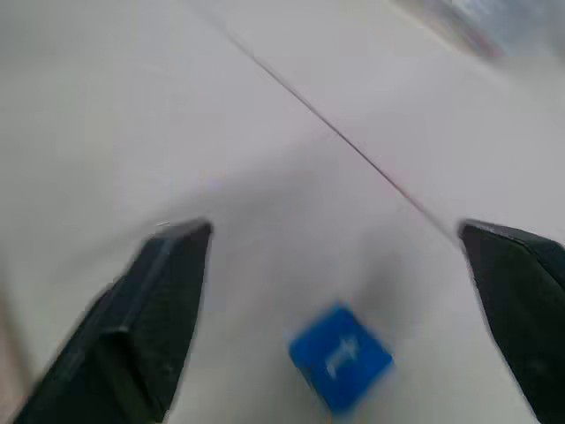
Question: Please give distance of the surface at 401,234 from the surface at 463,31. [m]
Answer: 0.218 metres

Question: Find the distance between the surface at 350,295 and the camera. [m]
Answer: 0.145 metres

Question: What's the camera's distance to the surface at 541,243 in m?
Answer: 0.073 metres

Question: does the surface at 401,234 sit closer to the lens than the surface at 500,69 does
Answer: yes

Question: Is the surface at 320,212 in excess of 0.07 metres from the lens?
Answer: yes

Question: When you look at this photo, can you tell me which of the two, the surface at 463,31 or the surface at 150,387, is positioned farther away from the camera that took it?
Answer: the surface at 463,31

